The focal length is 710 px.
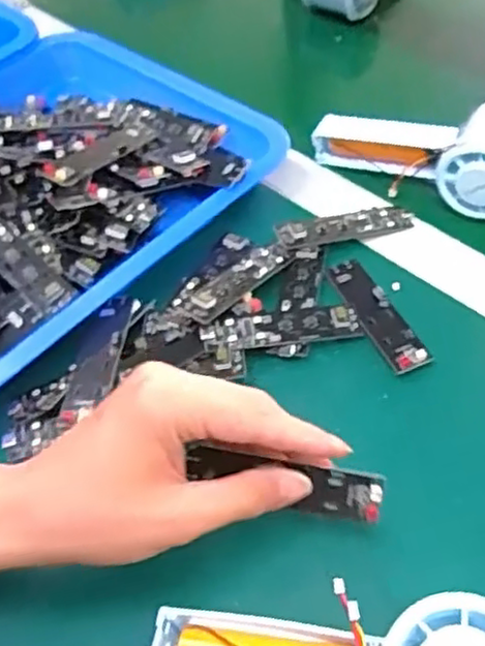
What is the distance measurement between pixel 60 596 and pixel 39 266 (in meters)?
0.18

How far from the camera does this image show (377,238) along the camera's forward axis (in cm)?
46.6

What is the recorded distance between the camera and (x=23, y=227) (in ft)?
1.43

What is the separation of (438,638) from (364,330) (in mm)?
193

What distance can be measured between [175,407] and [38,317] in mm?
158

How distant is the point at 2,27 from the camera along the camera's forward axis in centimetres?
62.2

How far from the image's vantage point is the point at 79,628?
32.8 centimetres

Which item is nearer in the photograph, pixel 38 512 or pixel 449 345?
pixel 38 512

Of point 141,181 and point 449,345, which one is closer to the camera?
point 449,345

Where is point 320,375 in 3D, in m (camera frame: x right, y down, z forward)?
(0.044, 0.030, 0.403)

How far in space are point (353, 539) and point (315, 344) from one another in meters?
0.11

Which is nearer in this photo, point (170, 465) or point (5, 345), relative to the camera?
point (170, 465)

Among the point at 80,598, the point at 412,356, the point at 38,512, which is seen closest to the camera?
the point at 38,512

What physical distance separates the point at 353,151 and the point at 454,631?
1.137 ft

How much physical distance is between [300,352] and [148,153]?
0.19 metres

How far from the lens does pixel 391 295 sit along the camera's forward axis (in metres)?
0.43

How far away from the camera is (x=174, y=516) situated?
0.28 m

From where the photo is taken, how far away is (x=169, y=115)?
20.57 inches

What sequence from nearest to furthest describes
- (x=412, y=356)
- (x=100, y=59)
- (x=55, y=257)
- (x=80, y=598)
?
(x=80, y=598)
(x=412, y=356)
(x=55, y=257)
(x=100, y=59)

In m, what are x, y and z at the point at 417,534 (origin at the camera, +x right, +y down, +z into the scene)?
(0.085, 0.104, 0.341)

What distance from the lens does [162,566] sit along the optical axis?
0.35 meters

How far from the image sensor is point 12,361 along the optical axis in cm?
39.3

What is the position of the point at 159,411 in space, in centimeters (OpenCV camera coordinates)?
(-3.2, 3.5, 28.3)
